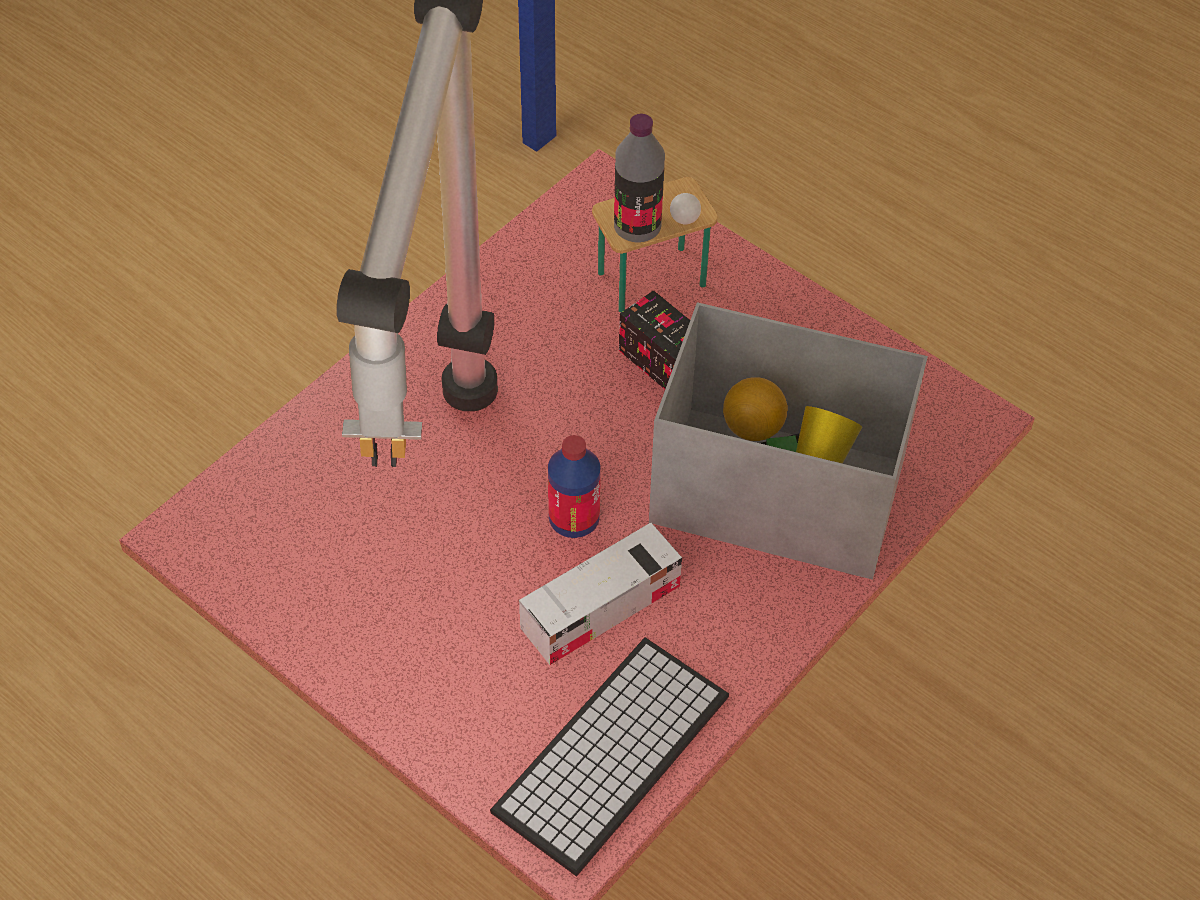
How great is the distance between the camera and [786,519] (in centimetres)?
242.1

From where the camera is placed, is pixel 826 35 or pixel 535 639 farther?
pixel 826 35

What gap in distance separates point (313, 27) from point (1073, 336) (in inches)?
69.57

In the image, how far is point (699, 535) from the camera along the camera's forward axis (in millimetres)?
2506

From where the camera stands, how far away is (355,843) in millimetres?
3047

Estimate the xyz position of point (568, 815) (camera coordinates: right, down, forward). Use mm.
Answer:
(-37, 428, 2248)

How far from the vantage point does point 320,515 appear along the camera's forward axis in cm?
252.0

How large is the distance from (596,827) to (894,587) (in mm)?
1238

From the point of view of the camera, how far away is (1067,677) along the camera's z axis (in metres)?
3.241

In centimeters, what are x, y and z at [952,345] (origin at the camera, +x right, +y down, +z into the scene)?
(67.5, -20.0, 367.5)

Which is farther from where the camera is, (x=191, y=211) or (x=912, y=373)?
(x=191, y=211)

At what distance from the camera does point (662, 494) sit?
2459 millimetres

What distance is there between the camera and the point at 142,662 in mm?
3240

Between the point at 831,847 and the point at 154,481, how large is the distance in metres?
1.370

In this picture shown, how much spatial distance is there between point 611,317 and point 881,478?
582 mm

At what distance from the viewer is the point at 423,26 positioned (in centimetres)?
210.2

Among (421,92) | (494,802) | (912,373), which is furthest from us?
(912,373)
